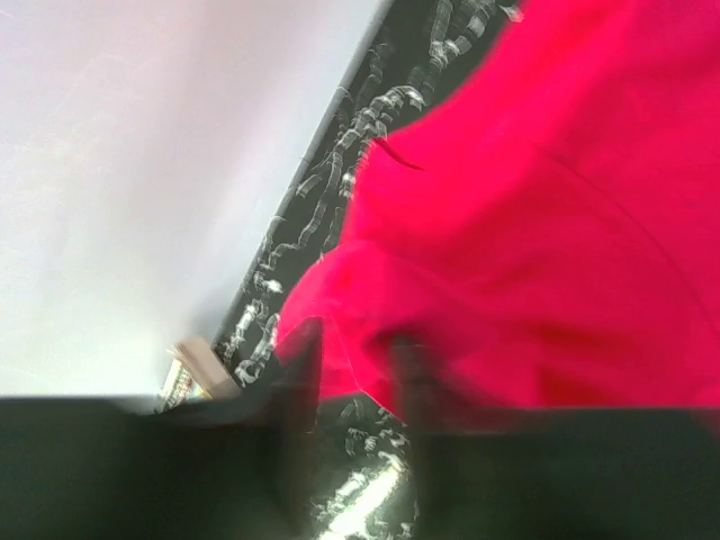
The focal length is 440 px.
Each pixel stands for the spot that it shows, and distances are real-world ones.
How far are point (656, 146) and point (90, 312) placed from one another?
1.523 feet

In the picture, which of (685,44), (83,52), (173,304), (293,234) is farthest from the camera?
(173,304)

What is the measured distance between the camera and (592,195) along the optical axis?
8.56 inches

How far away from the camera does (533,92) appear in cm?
23.2

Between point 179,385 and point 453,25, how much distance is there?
448 millimetres

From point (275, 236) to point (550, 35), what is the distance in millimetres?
273

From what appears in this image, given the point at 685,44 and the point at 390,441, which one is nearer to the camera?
the point at 685,44

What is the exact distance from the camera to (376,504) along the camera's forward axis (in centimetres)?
34.0

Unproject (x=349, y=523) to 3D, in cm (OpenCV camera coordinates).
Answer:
(-1.0, 20.7, 36.0)

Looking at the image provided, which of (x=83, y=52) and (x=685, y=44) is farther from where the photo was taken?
(x=83, y=52)

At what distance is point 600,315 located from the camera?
210 millimetres

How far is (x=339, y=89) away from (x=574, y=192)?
8.22 inches

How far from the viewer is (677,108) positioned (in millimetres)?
198

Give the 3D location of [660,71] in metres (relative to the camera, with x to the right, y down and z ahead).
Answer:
(0.138, -0.093, 0.199)

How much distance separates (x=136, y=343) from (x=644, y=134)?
0.50 m

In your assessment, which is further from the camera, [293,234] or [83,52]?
[293,234]

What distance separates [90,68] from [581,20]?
0.29 meters

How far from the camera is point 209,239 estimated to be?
43.4 centimetres

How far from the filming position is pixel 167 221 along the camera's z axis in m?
0.39

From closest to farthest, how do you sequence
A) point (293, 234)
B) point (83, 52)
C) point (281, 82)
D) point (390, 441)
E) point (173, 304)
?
point (83, 52)
point (390, 441)
point (281, 82)
point (293, 234)
point (173, 304)

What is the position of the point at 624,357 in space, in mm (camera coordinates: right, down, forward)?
(123, 39, 204)

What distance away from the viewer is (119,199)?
0.35 meters

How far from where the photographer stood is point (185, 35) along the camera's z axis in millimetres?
293
